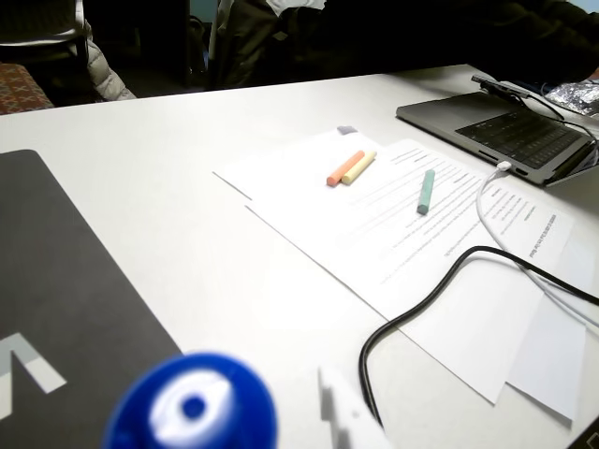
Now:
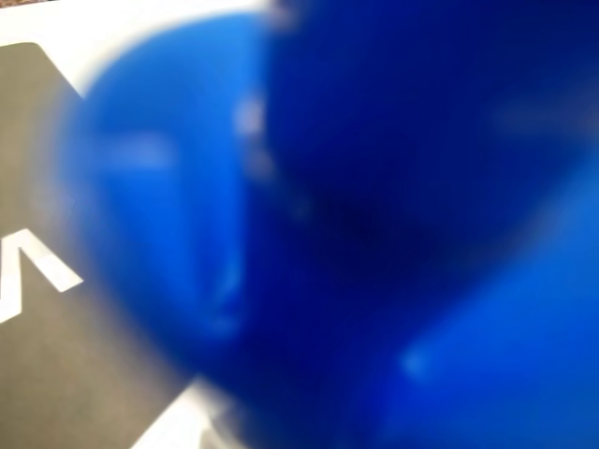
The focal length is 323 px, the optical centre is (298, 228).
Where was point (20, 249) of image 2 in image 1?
[12, 352]
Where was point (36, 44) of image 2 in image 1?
[34, 151]
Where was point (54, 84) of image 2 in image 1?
[50, 192]
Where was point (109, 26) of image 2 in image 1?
[103, 136]
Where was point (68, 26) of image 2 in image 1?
[65, 135]
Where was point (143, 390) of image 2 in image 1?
out of view
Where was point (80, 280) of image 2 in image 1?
[65, 381]
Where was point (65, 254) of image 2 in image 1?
[52, 357]
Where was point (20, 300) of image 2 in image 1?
[11, 401]
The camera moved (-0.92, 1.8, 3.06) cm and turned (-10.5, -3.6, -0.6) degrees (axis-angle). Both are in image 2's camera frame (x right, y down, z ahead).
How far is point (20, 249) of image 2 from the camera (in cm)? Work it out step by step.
Same point in image 1: (12, 352)
Lens distortion: small
Without the rotation = (12, 352) rotated by (10.5, 3.6, 0.6) degrees = (58, 281)
Parallax in x = 58 - 20 = 38 px
Pixels from centre = 58 - 298 = -240 px
Depth = (focal length * move right - pixels from centre * move ahead) / parallax = (323 * (-0.92) - (-240) * 3.06) / 38 = (-297.16 - (-734.4)) / 38 = 437.24 / 38 = 11.5 cm
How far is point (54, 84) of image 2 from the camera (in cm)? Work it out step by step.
Same point in image 1: (50, 192)
Lens distortion: small
Without the rotation = (50, 192) rotated by (10.5, 3.6, 0.6) degrees = (73, 131)
Parallax in y = 131 - 84 = 47 px
Pixels from centre = 131 - 228 = -97 px
Depth = (focal length * move down - pixels from centre * move ahead) / parallax = (323 * 1.8 - (-97) * 3.06) / 47 = (581.4 - (-296.82)) / 47 = 878.22 / 47 = 18.7 cm
